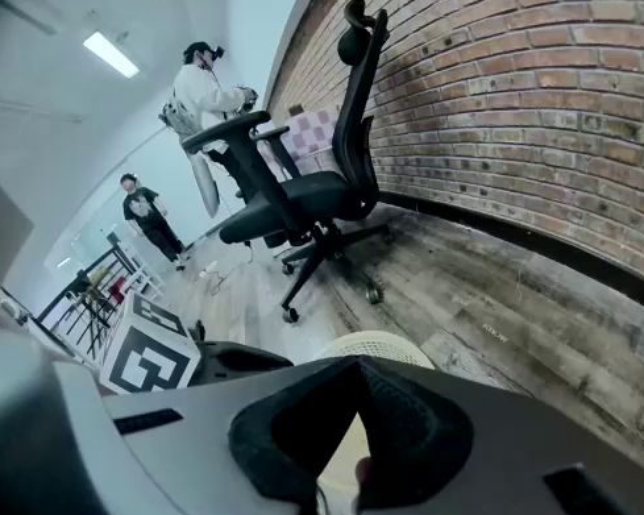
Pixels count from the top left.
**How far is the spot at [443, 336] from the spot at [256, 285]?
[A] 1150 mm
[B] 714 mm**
A

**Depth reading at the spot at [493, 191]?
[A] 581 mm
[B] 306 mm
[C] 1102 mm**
A

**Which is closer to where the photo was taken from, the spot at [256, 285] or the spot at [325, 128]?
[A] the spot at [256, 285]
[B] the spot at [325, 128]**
B

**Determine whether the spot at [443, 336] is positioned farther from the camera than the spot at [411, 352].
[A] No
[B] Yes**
B

